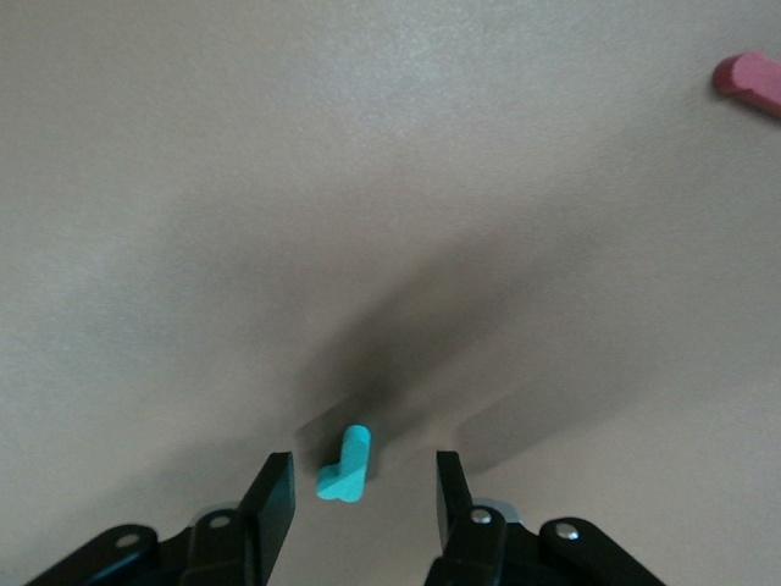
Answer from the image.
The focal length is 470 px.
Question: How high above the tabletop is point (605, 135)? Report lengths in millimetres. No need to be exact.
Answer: 0

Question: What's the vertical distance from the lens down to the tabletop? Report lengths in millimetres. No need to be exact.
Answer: 142

